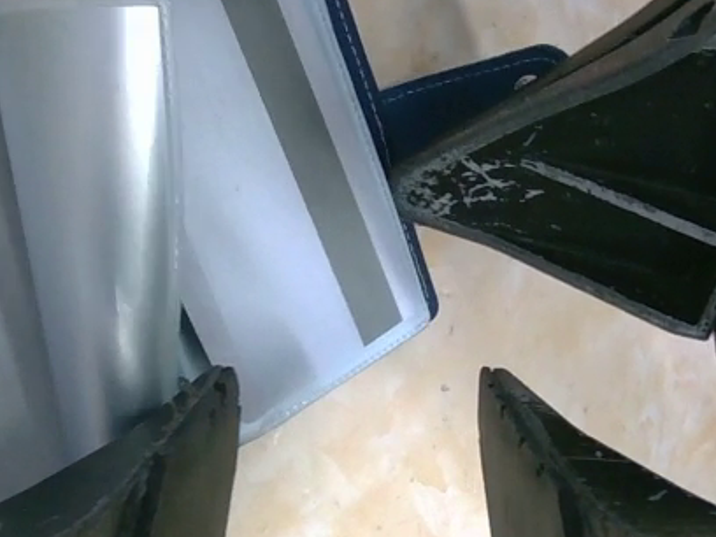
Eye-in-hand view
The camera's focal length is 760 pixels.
the point at (14, 478) range from camera: 13.9 centimeters
the point at (404, 74) compared to the point at (160, 158), nearer: the point at (160, 158)
nearest pick (the point at (458, 502), the point at (704, 479)): the point at (458, 502)
further back: the point at (106, 41) or the point at (178, 283): the point at (178, 283)
